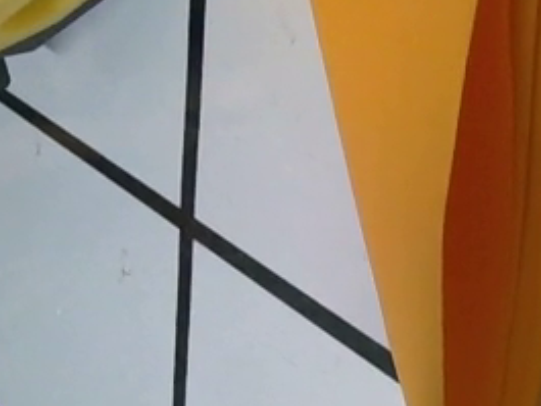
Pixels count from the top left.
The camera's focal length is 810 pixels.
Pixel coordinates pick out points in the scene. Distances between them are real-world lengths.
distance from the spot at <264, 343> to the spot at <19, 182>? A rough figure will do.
approx. 8 cm
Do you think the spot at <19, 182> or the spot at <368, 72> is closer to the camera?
the spot at <368, 72>
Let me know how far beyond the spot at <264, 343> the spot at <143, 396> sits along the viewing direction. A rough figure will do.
approx. 4 cm
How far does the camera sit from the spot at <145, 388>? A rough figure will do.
approx. 17 cm
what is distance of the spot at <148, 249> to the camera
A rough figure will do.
approx. 15 cm
